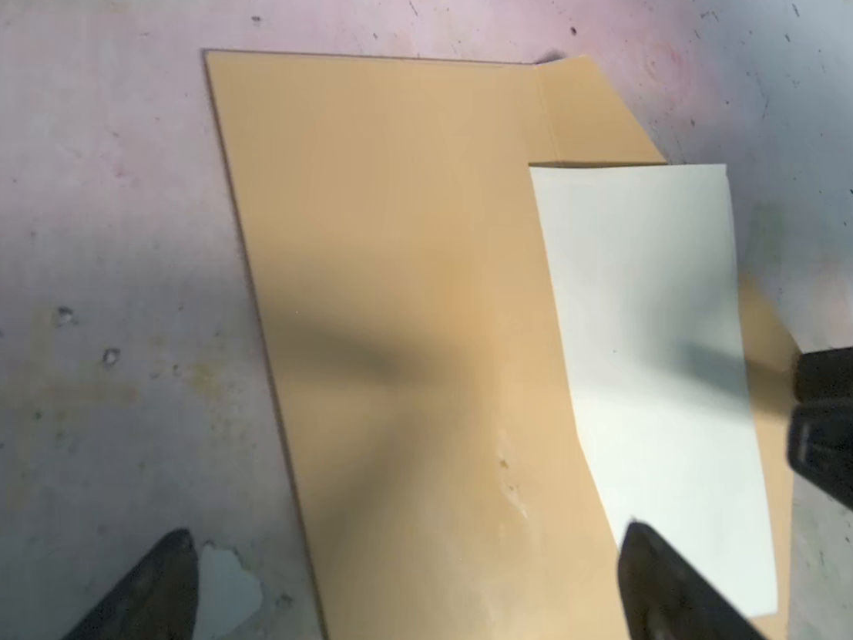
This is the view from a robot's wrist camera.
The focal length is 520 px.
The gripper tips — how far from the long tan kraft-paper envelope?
87 millimeters.

